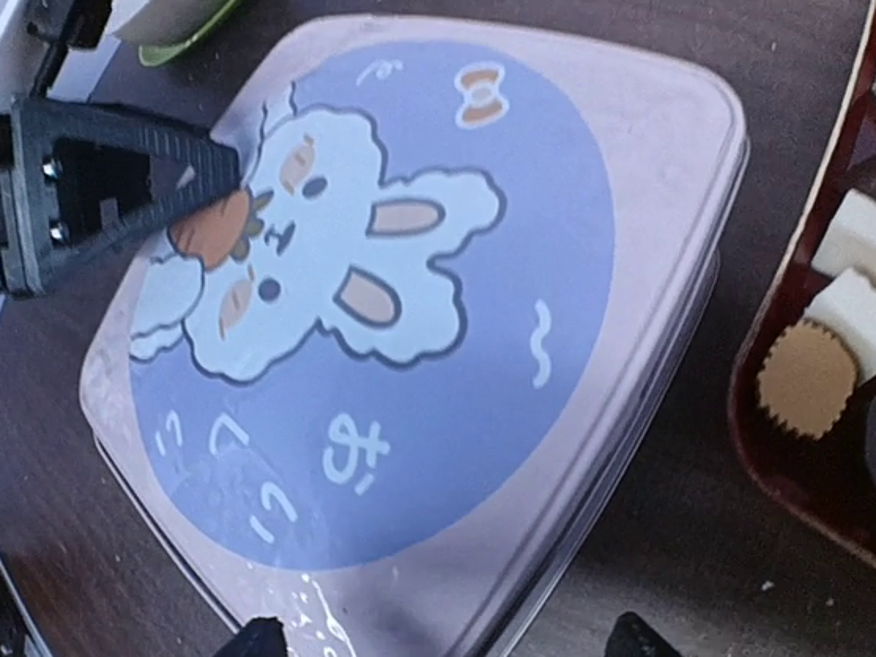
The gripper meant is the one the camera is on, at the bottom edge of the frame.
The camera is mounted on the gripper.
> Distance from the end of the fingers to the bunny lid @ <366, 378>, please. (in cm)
6.0 cm
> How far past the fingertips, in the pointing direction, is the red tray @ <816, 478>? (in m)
0.035 m
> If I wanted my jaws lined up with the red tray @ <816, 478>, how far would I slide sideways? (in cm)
right: 10.5 cm
